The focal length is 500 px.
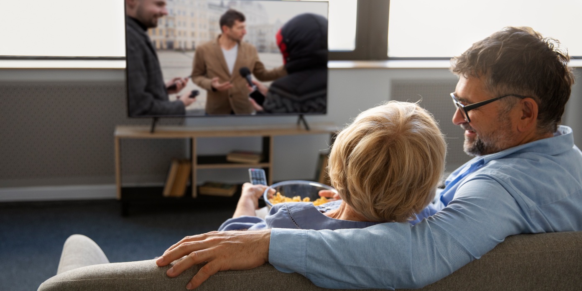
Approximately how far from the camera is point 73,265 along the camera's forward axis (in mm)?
1423

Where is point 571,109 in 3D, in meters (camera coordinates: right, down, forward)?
(2.29, -0.29, 4.10)

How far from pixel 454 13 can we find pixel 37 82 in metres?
3.17

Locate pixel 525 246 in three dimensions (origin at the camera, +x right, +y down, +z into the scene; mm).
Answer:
(479, 205, 1023)

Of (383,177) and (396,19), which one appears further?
(396,19)

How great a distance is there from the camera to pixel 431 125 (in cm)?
108

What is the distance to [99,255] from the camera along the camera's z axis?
5.37 feet

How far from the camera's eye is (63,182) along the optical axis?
3.53 m

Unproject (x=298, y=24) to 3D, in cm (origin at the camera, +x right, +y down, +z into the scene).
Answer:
(5, -80, 334)

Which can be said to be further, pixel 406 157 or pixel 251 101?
pixel 251 101

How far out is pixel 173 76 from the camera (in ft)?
10.5

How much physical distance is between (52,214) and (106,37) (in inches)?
49.3

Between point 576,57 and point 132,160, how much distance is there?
12.4 ft

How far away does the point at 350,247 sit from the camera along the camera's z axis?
0.95 meters

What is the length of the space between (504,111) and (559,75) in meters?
0.17

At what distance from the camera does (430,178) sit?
1.05 meters

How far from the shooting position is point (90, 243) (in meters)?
1.63

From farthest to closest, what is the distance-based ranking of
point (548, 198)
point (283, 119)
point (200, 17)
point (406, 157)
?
point (283, 119)
point (200, 17)
point (548, 198)
point (406, 157)

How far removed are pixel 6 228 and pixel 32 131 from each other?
68 centimetres

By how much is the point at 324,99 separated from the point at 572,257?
8.33 feet

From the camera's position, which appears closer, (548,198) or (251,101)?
(548,198)

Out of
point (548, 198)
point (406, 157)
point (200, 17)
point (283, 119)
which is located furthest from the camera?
point (283, 119)

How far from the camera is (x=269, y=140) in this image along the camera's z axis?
3369 mm
